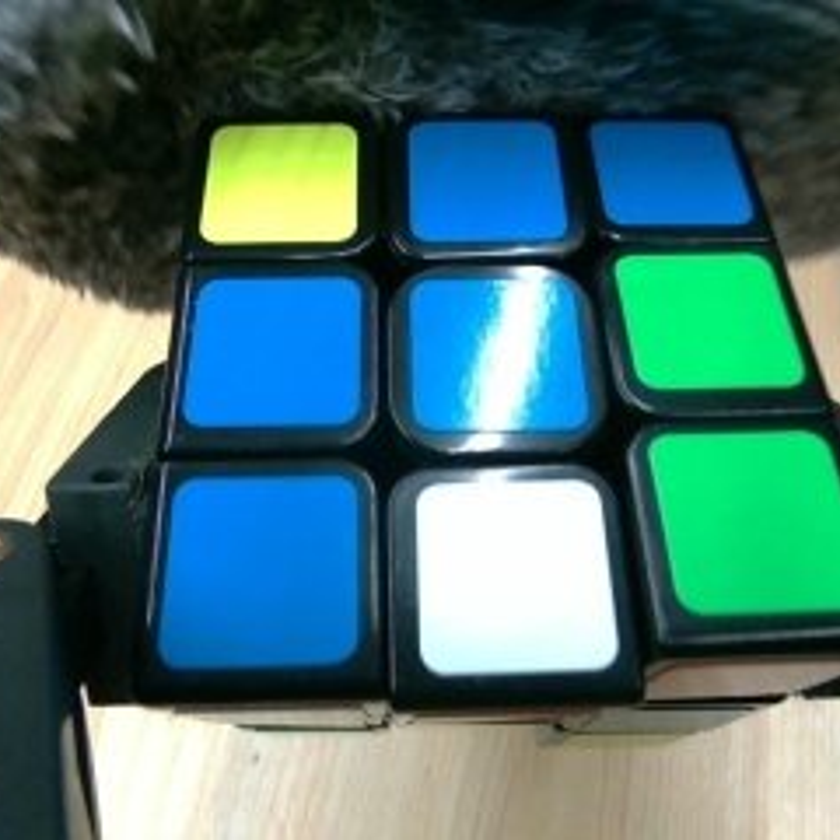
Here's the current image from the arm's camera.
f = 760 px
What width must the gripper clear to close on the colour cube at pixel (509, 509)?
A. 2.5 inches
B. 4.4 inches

A

